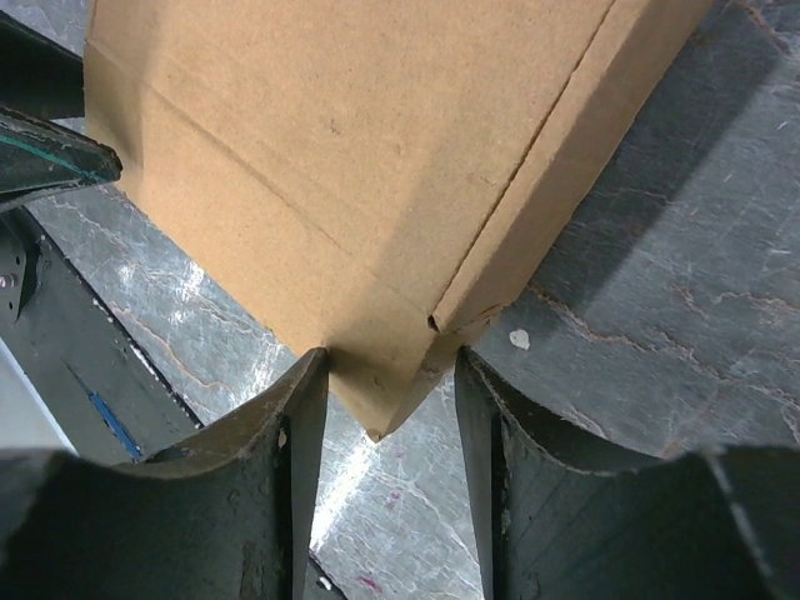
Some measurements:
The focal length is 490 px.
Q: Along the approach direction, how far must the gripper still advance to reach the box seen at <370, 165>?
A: approx. 2.1cm
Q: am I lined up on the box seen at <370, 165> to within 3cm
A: no
